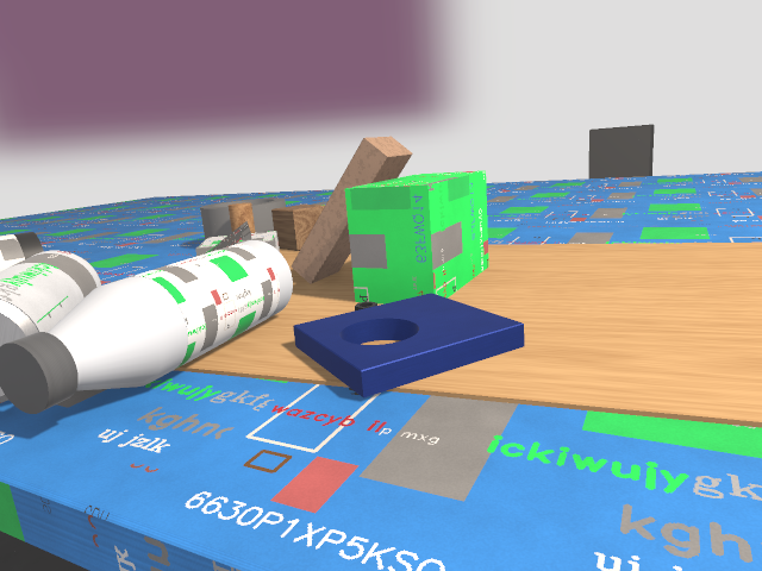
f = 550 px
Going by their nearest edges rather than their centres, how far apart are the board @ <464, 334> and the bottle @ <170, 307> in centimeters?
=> 3 centimeters
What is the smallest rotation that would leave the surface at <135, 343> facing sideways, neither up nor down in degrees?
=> 6°
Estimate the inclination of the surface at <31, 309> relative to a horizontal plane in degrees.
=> 58°
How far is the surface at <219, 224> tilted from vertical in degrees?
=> 0°
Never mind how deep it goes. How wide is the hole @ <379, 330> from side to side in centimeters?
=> 4 centimeters
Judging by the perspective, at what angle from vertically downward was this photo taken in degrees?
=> 76°
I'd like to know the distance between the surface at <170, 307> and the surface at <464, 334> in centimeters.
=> 14 centimeters
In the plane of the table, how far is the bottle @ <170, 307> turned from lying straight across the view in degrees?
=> 67°
